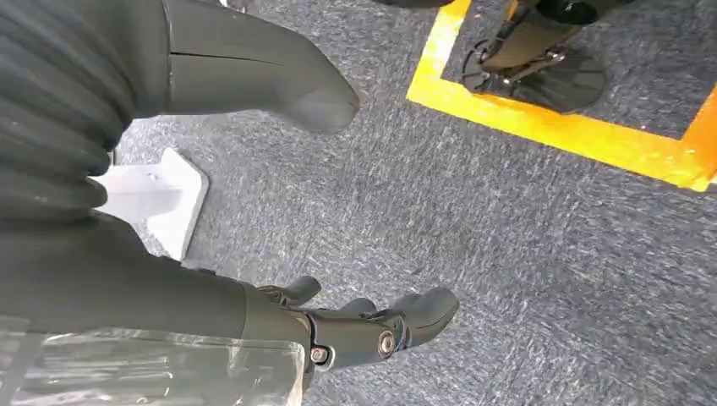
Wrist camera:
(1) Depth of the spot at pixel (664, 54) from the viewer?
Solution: Approximately 53.5 centimetres.
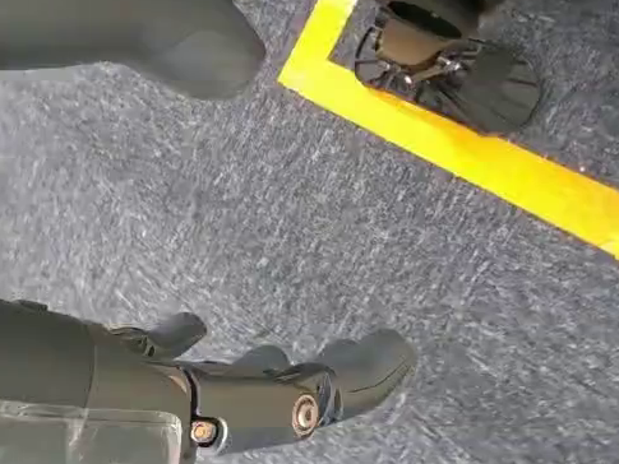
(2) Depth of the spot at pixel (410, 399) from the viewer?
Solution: Approximately 68.9 centimetres.
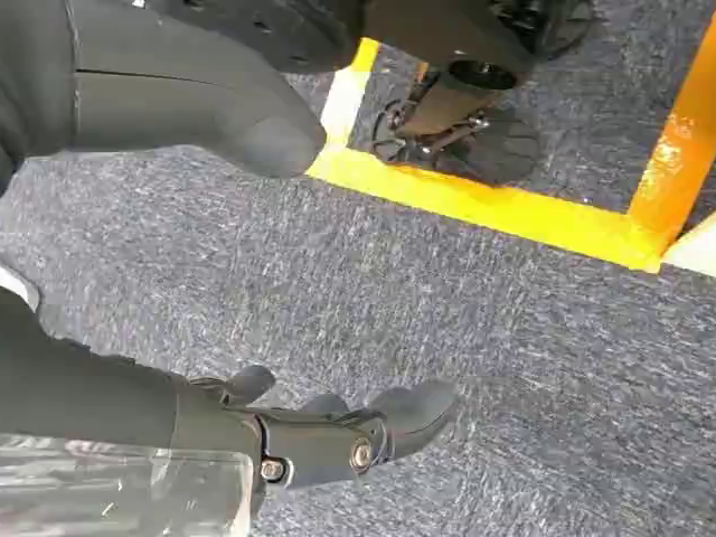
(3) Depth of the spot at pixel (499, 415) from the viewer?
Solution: Approximately 65.9 centimetres.
